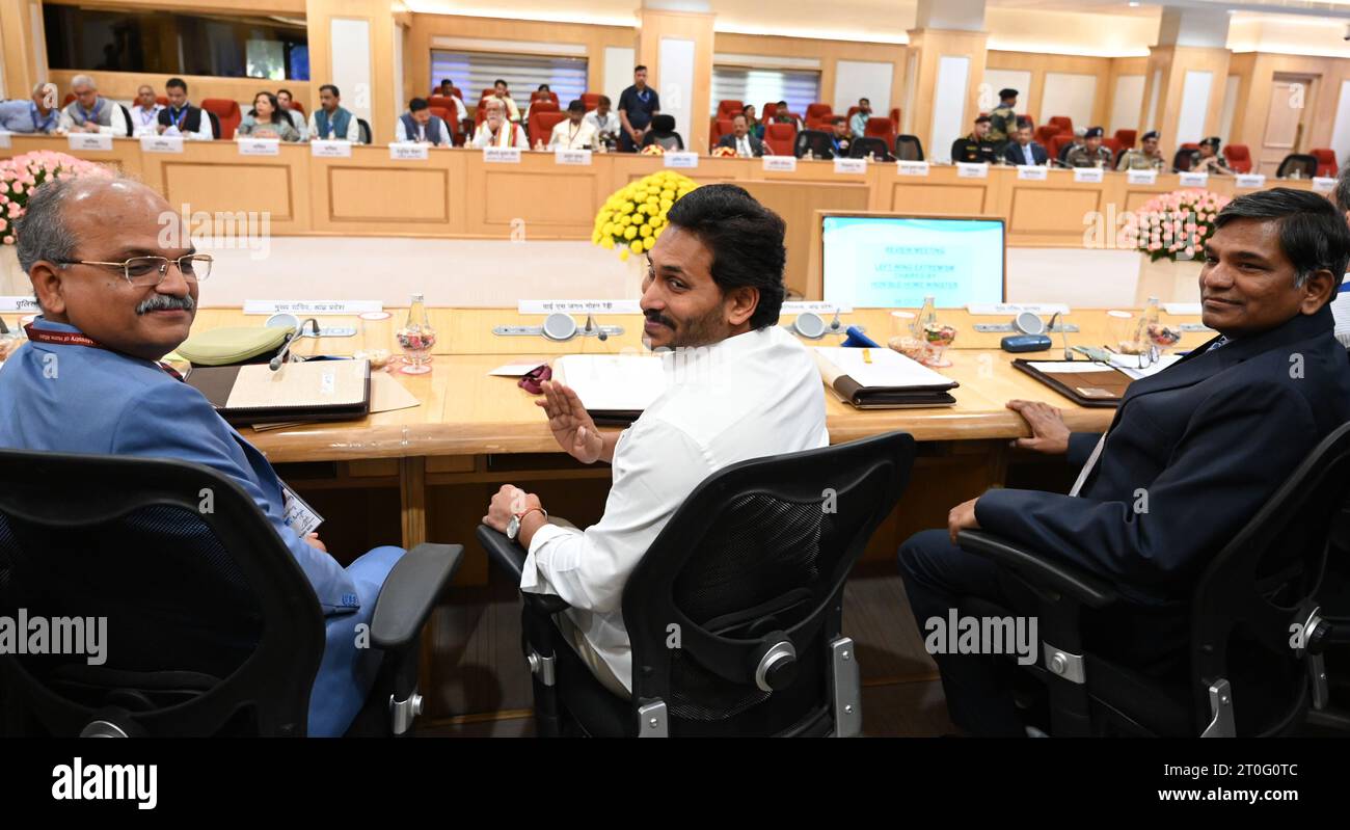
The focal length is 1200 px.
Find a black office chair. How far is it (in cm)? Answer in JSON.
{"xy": [733, 603], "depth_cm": 172.9}
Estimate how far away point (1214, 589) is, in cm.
184.0
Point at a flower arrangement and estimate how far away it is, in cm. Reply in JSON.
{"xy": [1175, 224], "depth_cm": 387.6}
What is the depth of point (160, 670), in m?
1.617
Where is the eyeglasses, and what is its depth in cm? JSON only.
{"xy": [156, 267], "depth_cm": 174.3}
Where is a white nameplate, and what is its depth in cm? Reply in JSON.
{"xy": [312, 306], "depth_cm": 292.5}
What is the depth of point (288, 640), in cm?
159.0
